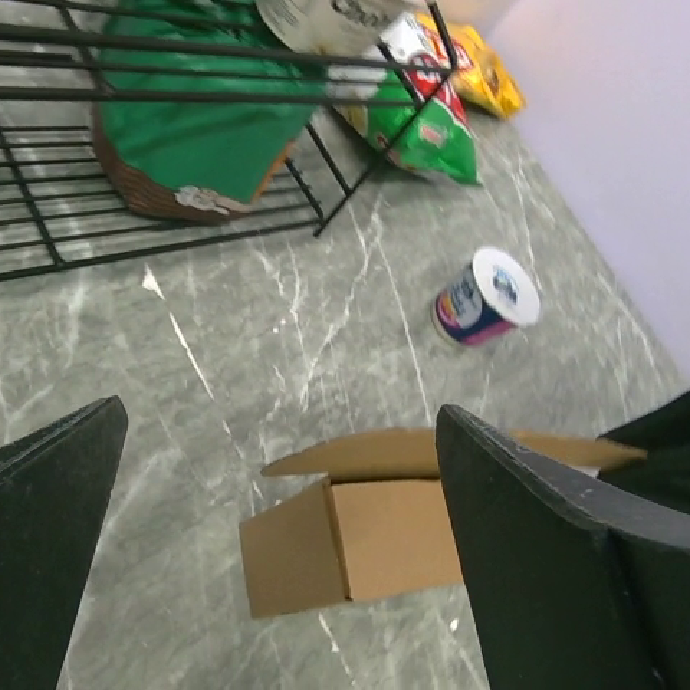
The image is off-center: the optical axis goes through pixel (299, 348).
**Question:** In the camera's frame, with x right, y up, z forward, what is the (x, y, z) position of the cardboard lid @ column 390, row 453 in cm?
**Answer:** (3.9, -4.5, 24.2)

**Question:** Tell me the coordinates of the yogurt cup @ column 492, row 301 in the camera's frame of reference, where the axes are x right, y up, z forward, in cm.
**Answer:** (14.7, 3.6, 42.9)

